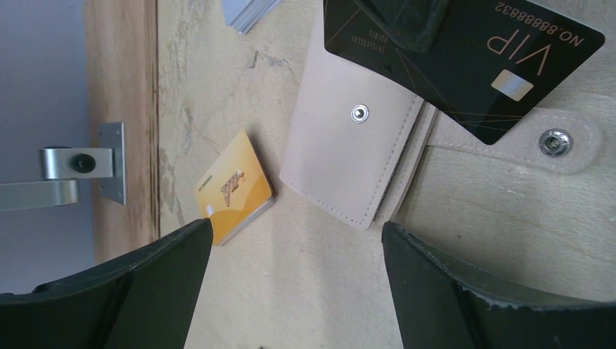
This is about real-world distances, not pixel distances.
**Question:** What is the distance between the spot at (27, 33) and the spot at (114, 118), measured point to point?
**Answer:** approx. 0.246 meters

**Question:** What is the distance between the spot at (581, 83) and the spot at (518, 97), measured point to point?
**Answer:** approx. 0.025 meters

**Question:** What is the distance between the spot at (84, 238) and the spot at (511, 86), measured point to point?
**Answer:** approx. 0.635 meters

